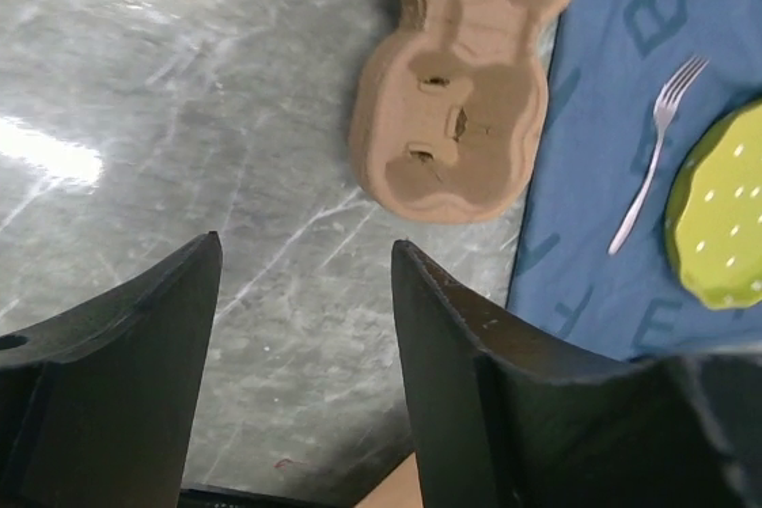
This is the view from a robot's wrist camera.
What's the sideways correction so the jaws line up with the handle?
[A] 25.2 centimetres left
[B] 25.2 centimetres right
[B] 25.2 centimetres right

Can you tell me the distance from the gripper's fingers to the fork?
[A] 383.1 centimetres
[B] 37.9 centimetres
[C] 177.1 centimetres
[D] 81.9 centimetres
[B] 37.9 centimetres

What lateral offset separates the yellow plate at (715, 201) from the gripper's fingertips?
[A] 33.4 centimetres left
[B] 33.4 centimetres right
[B] 33.4 centimetres right

